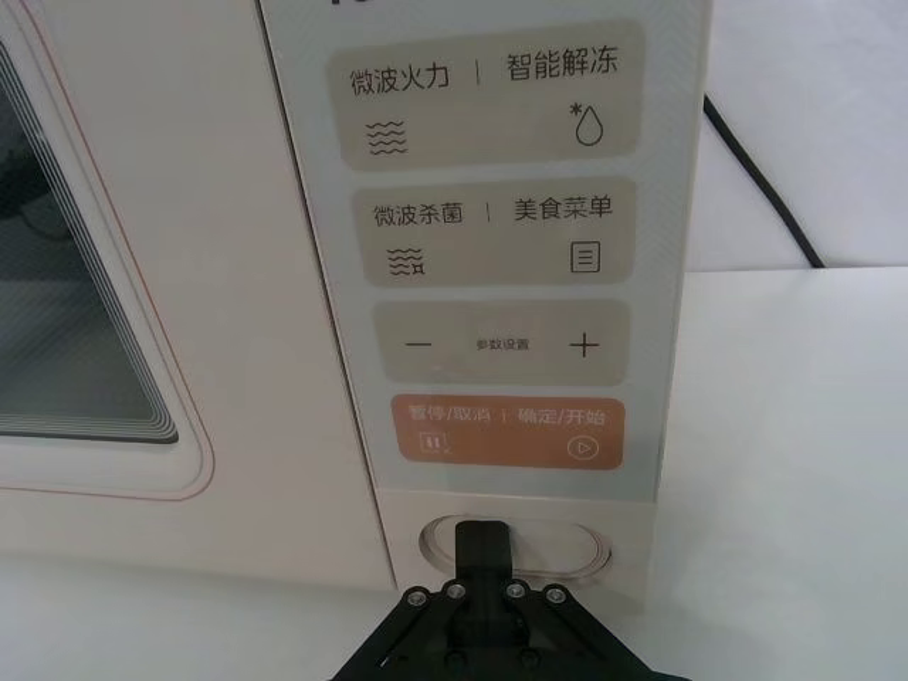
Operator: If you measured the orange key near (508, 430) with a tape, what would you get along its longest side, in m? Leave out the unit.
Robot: 0.06
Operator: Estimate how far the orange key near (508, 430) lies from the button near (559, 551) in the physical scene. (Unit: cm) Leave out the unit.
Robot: 5
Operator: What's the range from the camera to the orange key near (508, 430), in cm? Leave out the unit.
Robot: 14
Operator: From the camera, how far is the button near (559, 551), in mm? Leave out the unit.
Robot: 165
